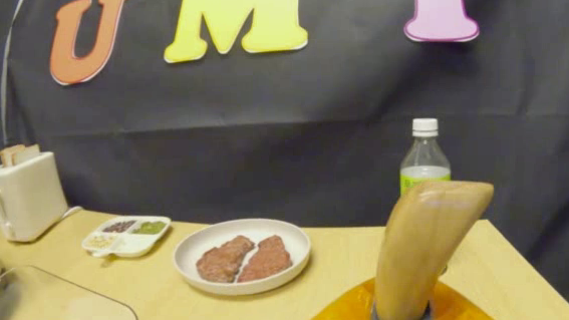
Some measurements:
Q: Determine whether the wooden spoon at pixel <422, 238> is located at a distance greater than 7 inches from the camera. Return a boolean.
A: false
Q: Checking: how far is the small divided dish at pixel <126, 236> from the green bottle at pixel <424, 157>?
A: About 21.1 inches, straight-line.
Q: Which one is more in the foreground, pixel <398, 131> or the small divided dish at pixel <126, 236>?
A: The small divided dish at pixel <126, 236> is in front.
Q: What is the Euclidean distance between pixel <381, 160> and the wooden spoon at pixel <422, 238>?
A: Best guess: 25.0 inches.
